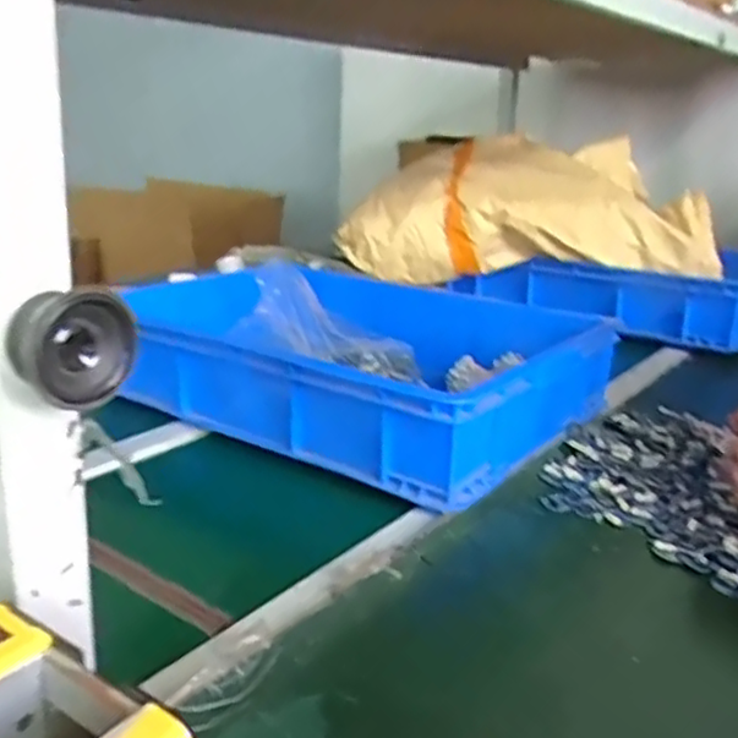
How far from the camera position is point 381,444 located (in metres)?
0.75

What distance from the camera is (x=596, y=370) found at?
924mm

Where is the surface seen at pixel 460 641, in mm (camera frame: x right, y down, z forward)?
(67, 200, 569)

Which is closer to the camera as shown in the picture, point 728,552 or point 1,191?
point 1,191

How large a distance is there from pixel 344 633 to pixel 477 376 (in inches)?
20.90

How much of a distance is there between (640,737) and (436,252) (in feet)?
3.31

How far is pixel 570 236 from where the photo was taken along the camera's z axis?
1417mm

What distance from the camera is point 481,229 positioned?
1.42 meters

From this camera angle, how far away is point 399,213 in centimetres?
138.1

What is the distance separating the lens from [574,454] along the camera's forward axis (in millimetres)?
864

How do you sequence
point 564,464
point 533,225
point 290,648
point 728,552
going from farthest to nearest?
point 533,225 > point 564,464 > point 728,552 > point 290,648

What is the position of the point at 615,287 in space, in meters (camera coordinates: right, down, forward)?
(0.419, -0.140, 1.329)

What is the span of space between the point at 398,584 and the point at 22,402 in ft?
1.18

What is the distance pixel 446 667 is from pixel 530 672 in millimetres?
59

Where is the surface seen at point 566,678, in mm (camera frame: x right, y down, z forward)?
(137, 216, 543)

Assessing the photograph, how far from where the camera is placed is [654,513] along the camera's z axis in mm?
760

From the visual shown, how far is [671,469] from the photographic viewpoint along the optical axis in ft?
2.72

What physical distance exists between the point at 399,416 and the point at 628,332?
726mm

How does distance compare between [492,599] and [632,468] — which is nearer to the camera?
[492,599]

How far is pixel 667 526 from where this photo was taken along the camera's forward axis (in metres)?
0.74

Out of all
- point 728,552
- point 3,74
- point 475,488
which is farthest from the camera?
point 475,488

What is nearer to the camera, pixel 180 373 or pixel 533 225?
pixel 180 373

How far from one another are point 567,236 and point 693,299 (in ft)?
0.84
